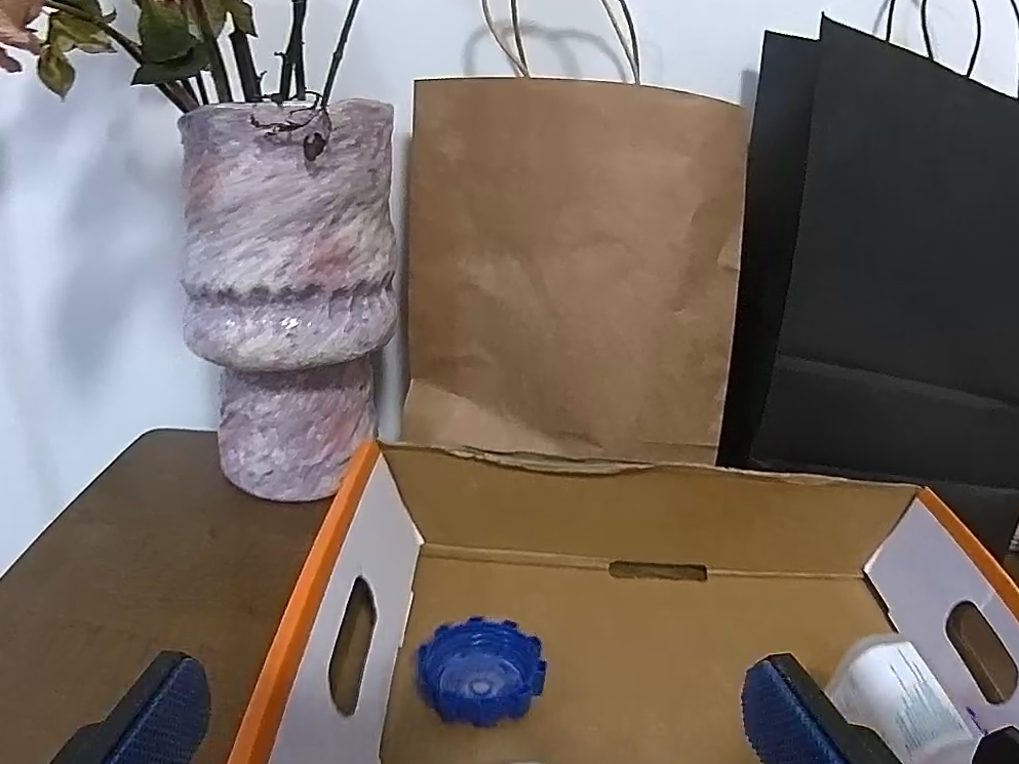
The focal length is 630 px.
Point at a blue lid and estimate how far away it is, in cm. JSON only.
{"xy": [480, 674], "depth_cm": 24.5}
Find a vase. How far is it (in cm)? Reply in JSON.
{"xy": [286, 276], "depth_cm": 30.1}
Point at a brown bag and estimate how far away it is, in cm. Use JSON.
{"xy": [578, 215], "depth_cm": 33.8}
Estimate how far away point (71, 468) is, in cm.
52.1
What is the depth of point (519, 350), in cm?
37.4
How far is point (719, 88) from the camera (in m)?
0.34
